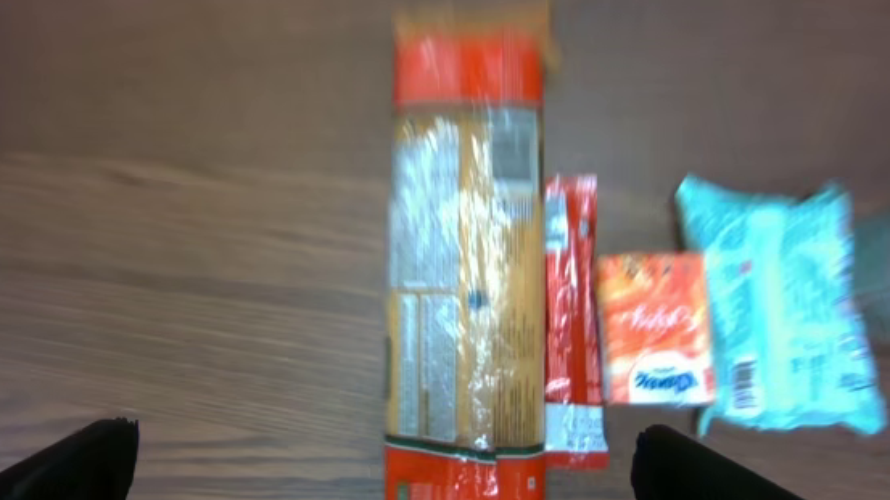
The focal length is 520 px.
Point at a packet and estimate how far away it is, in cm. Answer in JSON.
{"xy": [797, 375], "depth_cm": 25.2}
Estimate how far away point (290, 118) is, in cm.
33.8
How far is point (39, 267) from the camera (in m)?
0.36
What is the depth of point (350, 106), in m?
0.33
